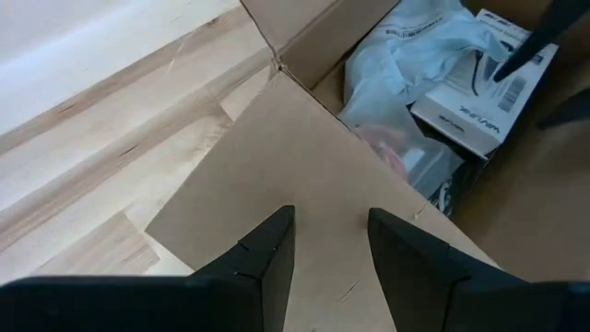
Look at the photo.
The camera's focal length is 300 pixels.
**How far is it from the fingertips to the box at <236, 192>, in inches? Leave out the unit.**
1.5

